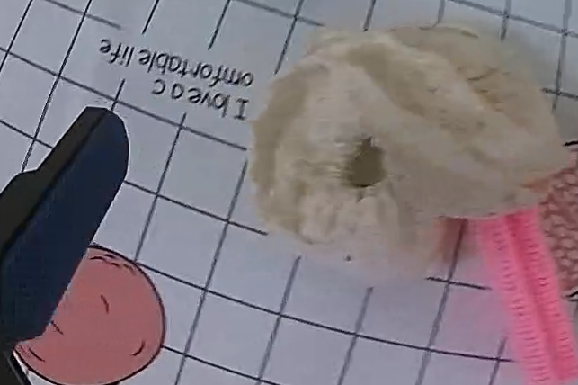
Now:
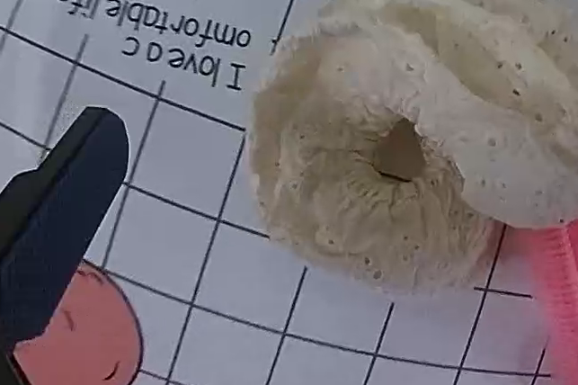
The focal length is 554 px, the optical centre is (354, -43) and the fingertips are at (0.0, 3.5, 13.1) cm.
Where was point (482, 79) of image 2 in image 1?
[419, 106]
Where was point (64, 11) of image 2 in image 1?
[105, 60]
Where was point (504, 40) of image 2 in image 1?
[436, 75]
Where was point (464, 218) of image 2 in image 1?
[413, 213]
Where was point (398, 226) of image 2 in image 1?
[366, 225]
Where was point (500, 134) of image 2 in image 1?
[438, 149]
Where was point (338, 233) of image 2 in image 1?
[321, 231]
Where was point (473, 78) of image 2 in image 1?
[412, 105]
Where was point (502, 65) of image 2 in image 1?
[434, 94]
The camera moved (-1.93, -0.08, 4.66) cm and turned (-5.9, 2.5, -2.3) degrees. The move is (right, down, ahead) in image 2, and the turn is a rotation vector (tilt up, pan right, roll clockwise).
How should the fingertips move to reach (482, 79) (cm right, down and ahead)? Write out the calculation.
Same point in image 1: (419, 106)
Lens distortion: small
Corrected for the turn = (419, 106) rotated by (5.9, -2.5, 2.3) degrees = (389, 48)
Shift in x = 389 - 482 = -93 px
Pixels from centre = 389 - 354 = 35 px
Depth = (focal length * move right - pixels from centre * move ahead) / shift = (554 * (-1.93) - 35 * 4.66) / (-93) = (-1069.22 - 163.1) / (-93) = -1232.32 / (-93) = 13.3 cm
Right of the camera = (x - centre x) * depth / focal length = (482 - 354) * 13.3 / 554 = 3.1 cm
Down from the camera = (y - centre y) * depth / focal length = (79 - (-43)) * 13.3 / 554 = 2.9 cm
Offset = (right, down, depth) - fingertips = (3.1, 2.9, 13.3) - (0.0, 3.5, 13.1) = (3.1, -0.6, 0.2) cm
Between the fingers? maybe
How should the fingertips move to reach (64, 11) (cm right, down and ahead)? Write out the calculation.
Same point in image 1: (105, 60)
Lens distortion: too large to triangulate
Estimated depth: about 16.2 cm
Right of the camera: about -9.5 cm
Down from the camera: about 1.7 cm
Offset = (right, down, depth) - fingertips = (-9.5, 1.7, 16.2) - (0.0, 3.5, 13.1) = (-9.5, -1.8, 3.1) cm
Between the fingers? no
